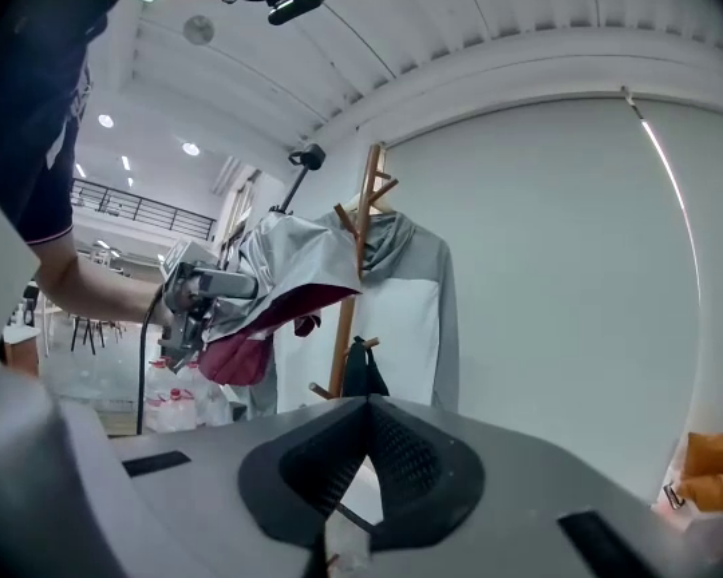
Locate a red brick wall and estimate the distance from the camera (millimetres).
No red brick wall in view.
